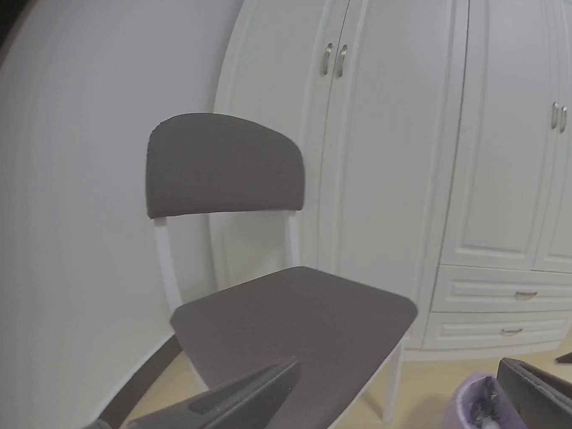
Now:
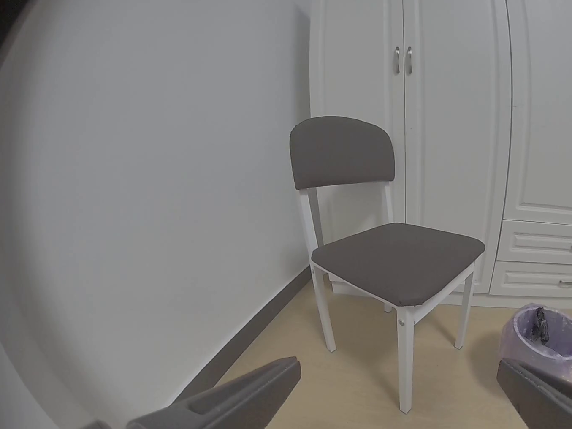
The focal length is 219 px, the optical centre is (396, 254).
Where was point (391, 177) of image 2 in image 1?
[298, 206]
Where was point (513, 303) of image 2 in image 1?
[450, 356]
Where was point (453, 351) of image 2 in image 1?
[380, 426]
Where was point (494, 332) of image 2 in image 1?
[431, 397]
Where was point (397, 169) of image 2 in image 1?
[309, 195]
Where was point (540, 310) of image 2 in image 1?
[488, 382]
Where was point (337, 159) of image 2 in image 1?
[216, 176]
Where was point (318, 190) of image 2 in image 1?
[212, 215]
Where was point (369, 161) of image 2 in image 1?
[265, 183]
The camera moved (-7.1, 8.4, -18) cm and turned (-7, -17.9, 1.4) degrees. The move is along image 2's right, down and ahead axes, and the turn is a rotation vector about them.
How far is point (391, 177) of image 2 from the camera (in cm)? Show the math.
Match in image 1: (298, 206)
Lens distortion: too large to triangulate
Depth by eye ≈ 78.0 cm
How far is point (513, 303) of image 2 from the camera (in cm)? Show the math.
Match in image 1: (450, 356)
Lens distortion: too large to triangulate
Depth by eye ≈ 98.7 cm
